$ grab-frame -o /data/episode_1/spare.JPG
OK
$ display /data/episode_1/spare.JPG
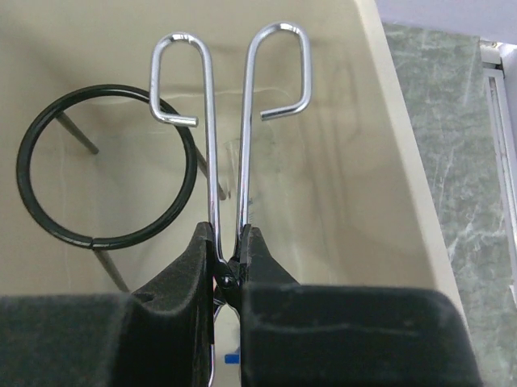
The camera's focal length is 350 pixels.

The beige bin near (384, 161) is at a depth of 18.1 centimeters.
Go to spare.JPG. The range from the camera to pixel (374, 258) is 20.3 centimeters.
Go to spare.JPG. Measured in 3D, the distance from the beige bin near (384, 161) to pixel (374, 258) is 5.8 centimeters.
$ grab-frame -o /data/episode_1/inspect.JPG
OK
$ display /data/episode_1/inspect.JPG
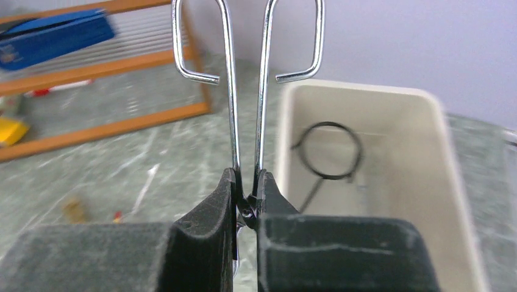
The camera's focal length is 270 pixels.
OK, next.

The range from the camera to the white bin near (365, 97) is 37.2 centimeters.
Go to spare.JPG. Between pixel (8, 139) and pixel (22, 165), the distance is 3.0 centimeters.
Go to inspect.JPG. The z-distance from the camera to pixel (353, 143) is 48.7 centimeters.
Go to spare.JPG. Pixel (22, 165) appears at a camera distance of 15.4 centimeters.
